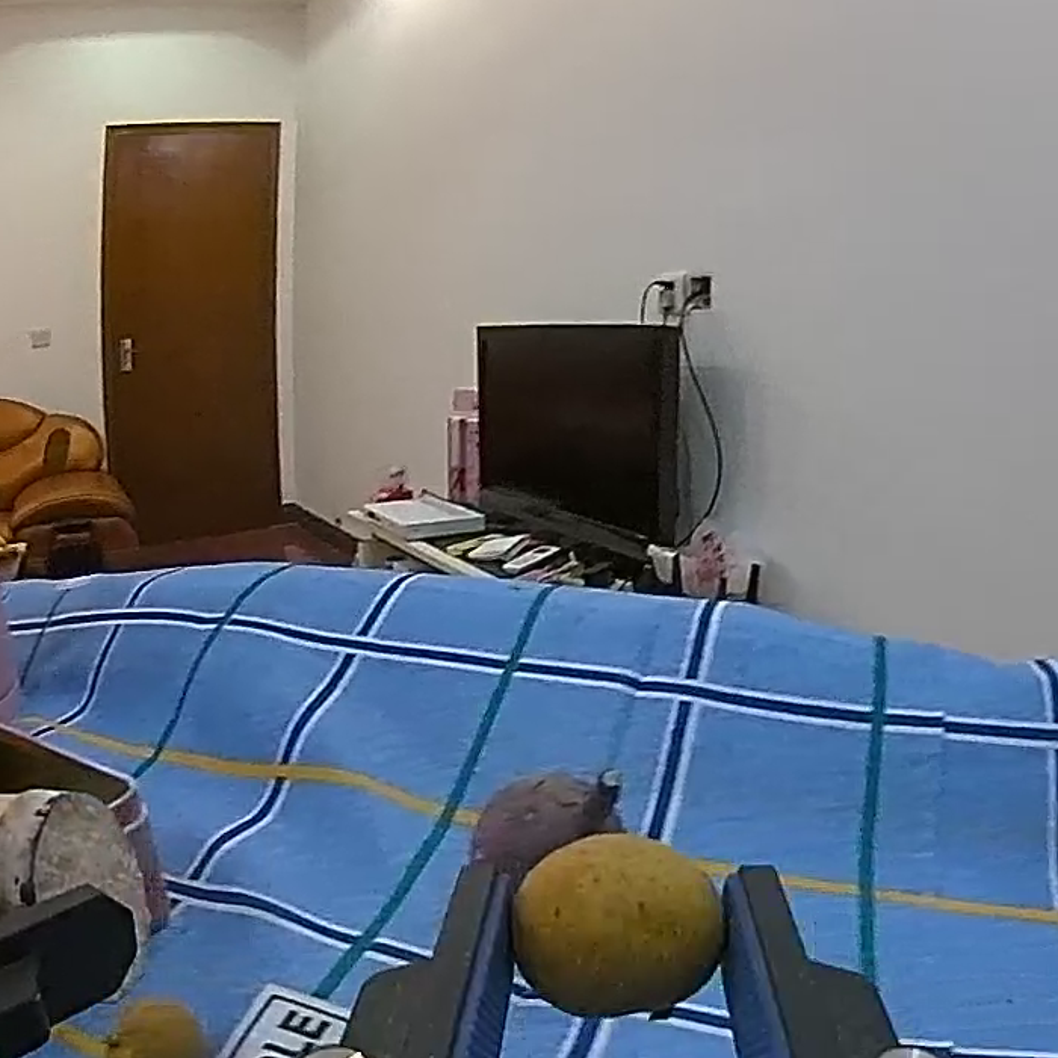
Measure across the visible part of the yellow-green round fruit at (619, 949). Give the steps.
True size ≈ 2.3 cm
Opposite edges: (611, 833), (624, 1013)
Size in pixels = √((624 - 611)² + (1013 - 833)²) = 180 px
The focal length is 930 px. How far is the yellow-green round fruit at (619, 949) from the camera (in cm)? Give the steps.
Distance from the camera = focal length × true size / size in pixels = 930 × 2.3 / 180 = 11.9 cm
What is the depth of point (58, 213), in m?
3.371
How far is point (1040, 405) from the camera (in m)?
1.249
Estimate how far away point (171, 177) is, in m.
3.619
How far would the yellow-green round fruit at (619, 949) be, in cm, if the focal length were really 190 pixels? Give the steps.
Distance from the camera = focal length × true size / size in pixels = 190 × 2.3 / 180 = 2.4 cm
